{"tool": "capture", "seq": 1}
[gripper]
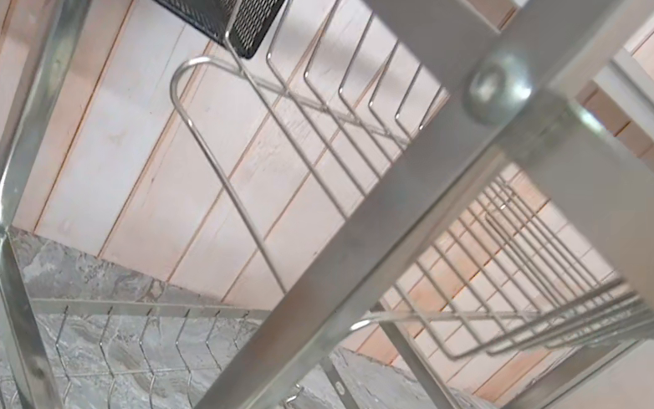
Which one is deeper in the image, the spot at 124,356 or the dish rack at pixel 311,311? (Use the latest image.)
The spot at 124,356.
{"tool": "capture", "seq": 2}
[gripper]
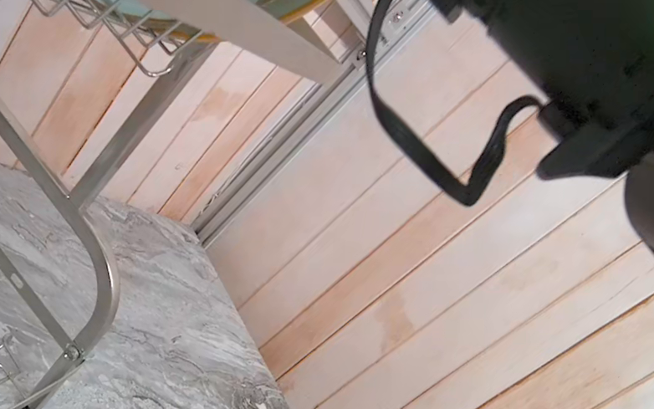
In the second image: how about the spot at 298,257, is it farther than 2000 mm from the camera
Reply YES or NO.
NO.
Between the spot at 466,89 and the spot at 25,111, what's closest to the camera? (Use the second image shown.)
The spot at 25,111.
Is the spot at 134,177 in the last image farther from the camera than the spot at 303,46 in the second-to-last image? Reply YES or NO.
YES.
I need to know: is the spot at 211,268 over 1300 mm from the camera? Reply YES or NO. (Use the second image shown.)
NO.
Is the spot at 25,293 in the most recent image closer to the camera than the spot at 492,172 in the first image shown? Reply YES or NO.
NO.
